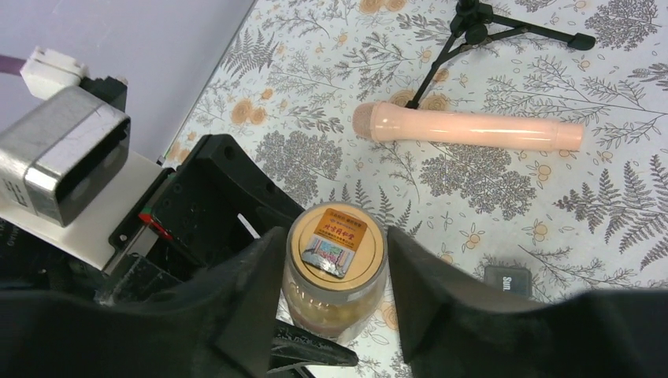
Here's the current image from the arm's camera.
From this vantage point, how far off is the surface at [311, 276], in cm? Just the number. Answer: 13
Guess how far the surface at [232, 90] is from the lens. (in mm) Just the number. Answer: 592
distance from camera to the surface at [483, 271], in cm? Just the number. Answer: 34
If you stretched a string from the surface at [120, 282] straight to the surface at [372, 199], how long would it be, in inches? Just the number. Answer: 12
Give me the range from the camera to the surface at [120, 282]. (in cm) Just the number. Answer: 13
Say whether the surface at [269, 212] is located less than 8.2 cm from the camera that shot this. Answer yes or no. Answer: no
